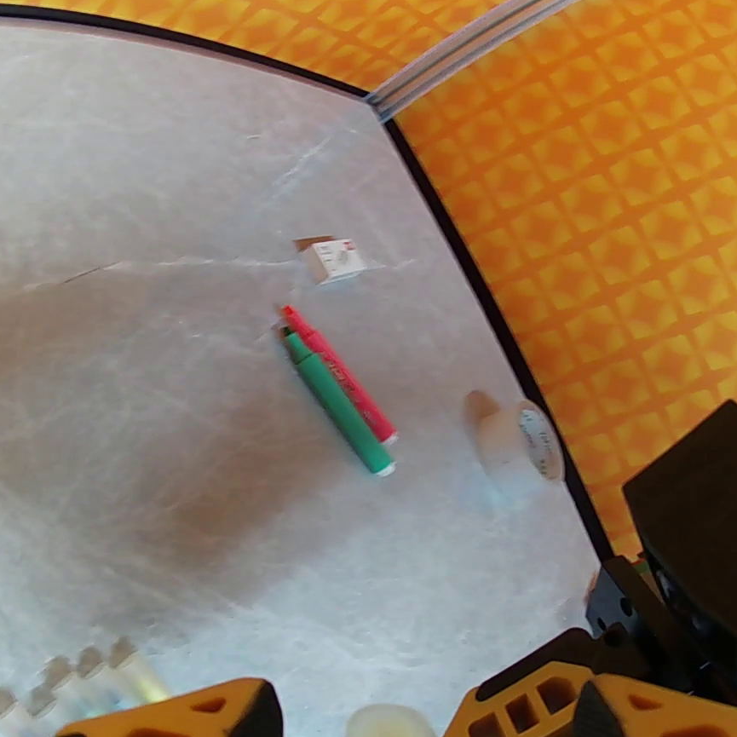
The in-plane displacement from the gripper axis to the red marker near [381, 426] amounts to 0.5 centimetres to the left and 10.8 centimetres down.
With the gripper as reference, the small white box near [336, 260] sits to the left.
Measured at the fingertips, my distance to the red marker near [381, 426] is 31.4 centimetres.
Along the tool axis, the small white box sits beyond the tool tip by 38.9 centimetres.
